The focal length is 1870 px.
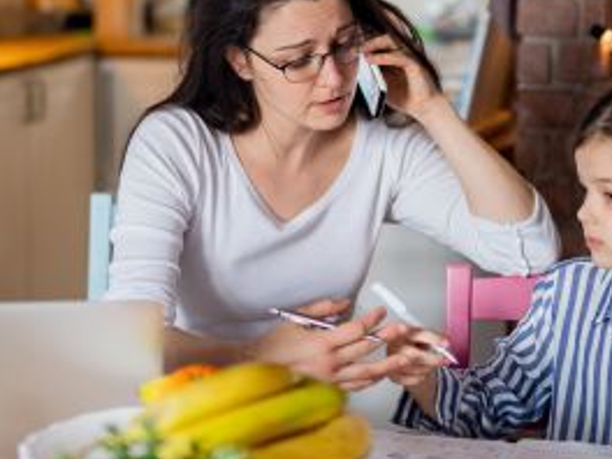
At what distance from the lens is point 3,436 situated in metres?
1.99

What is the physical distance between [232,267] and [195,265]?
6cm

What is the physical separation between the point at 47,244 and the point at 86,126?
42 cm

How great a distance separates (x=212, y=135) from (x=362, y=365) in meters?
0.70

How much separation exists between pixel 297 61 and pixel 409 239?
0.56 meters

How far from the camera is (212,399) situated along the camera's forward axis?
160 centimetres

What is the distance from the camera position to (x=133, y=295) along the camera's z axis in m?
2.53

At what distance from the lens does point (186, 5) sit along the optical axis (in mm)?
6400

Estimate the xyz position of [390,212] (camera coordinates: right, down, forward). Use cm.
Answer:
(13, -3, 288)

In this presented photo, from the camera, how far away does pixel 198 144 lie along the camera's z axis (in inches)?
109

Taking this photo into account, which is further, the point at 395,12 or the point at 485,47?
the point at 485,47

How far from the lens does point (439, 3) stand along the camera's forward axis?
21.0ft

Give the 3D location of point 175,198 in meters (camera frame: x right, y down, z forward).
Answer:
(-0.19, -0.05, 2.70)

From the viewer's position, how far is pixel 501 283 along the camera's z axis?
2634mm

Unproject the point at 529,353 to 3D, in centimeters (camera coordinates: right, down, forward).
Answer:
(30, 17, 254)

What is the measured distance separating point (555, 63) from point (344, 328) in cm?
172

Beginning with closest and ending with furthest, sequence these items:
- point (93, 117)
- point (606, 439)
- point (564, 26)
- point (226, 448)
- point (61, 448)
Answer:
point (226, 448)
point (61, 448)
point (606, 439)
point (564, 26)
point (93, 117)

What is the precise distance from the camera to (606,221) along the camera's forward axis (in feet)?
7.97

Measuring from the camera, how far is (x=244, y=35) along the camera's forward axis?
269 cm

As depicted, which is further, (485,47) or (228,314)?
(485,47)

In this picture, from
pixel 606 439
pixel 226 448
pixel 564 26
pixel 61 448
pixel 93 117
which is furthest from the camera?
pixel 93 117

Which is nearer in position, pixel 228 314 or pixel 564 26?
pixel 228 314

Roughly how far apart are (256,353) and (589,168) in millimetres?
517
